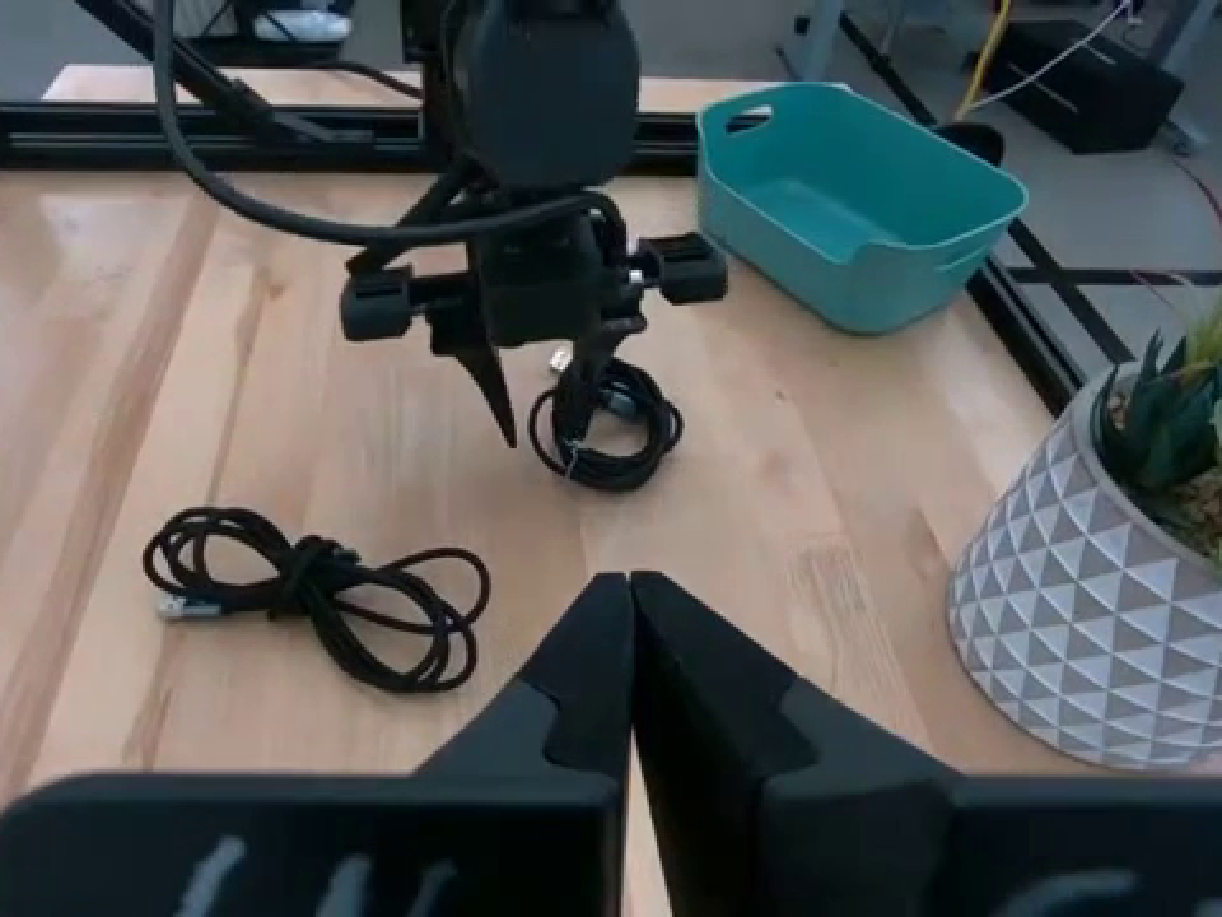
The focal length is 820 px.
Q: Which side of centre would the teal bin seen at [849, 202] appear on in a copy of this photo wrongly mirrored left-to-right twice, right or left?
A) right
B) left
A: A) right
Q: Rotating the image by a half turn, which half holds the teal bin seen at [849, 202], left or right?
A) left
B) right
A: A) left
